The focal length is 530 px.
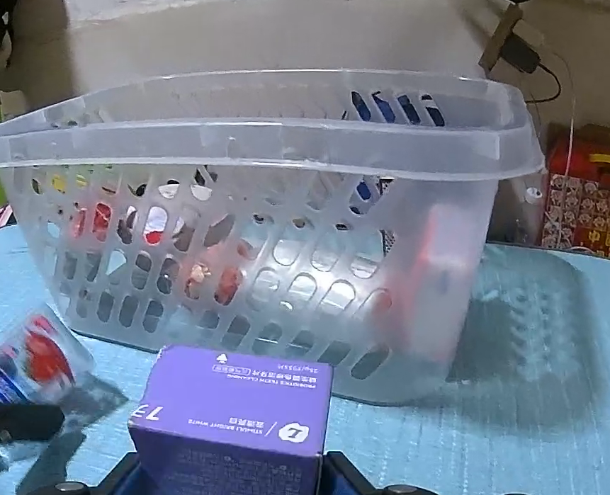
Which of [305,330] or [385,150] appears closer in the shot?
[385,150]

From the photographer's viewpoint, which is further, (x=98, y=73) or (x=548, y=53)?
(x=98, y=73)

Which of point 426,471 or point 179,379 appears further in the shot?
point 426,471

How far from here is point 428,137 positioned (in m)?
0.161

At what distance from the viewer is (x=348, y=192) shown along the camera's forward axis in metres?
0.184

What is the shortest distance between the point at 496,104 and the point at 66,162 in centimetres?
23.1

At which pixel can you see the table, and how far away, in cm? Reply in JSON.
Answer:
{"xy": [595, 433], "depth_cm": 20.7}

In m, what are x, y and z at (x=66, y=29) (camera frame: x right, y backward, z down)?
(-0.538, -1.097, -0.545)

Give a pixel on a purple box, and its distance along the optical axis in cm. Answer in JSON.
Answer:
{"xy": [234, 433], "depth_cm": 11.6}

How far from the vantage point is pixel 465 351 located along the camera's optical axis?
0.267 m

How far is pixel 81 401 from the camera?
0.236 metres

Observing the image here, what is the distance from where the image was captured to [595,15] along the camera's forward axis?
2.598ft

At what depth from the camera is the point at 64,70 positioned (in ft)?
3.744

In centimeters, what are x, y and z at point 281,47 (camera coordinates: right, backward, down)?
(-3.6, -99.8, -39.8)

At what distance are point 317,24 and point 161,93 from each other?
2.214 ft

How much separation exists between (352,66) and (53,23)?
0.718 m

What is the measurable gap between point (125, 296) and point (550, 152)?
2.903 feet

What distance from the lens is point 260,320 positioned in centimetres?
23.1

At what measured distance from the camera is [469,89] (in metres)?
0.308
